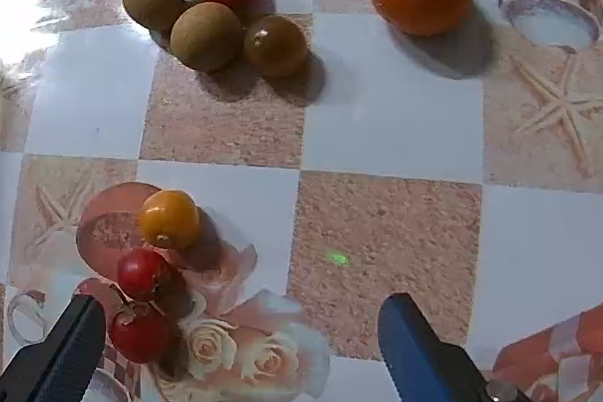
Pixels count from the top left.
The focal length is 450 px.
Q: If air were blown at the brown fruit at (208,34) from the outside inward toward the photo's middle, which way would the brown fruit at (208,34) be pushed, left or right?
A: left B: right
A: B
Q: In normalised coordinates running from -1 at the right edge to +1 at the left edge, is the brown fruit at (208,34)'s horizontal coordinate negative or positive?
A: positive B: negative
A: A
